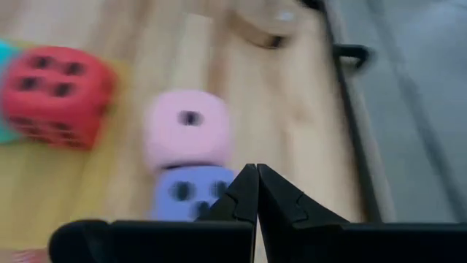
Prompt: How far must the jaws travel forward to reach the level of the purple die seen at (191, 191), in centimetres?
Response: 7.0cm

